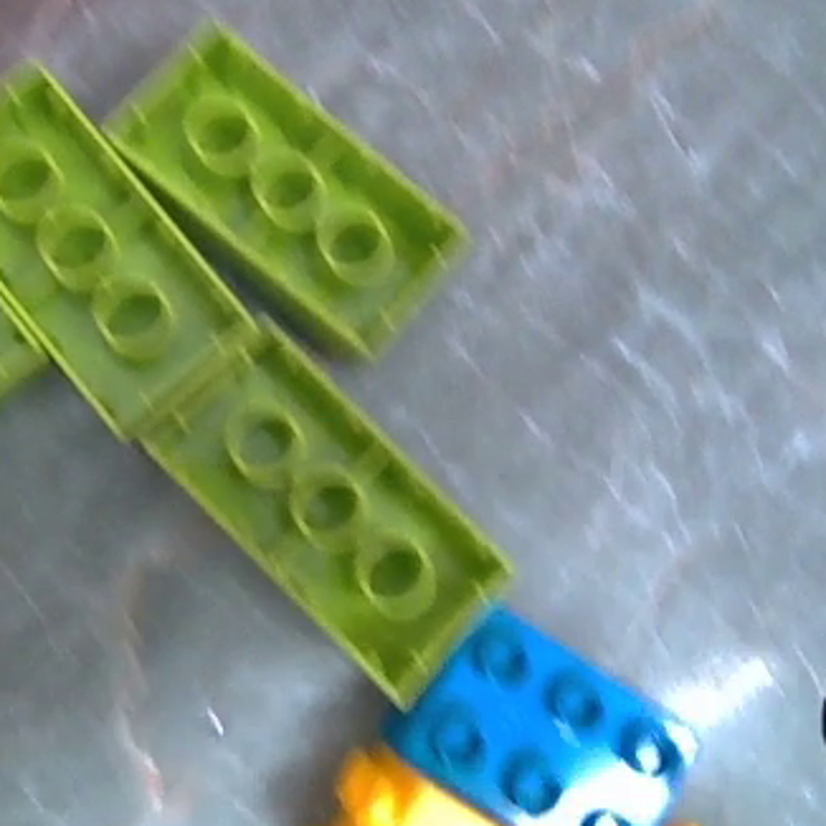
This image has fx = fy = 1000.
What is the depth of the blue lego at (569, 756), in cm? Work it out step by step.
Actual span ≈ 4.8 cm
Endpoints: (441, 673), (664, 818)
Span in pixels = √((664 − 441)² + (818 − 673)²) = 266 px
Distance = focal length × actual span ÷ span in pixels = 1000 × 4.8 ÷ 266 = 18.0 cm
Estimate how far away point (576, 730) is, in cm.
17.6
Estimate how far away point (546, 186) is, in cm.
21.9
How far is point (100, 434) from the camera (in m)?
0.19
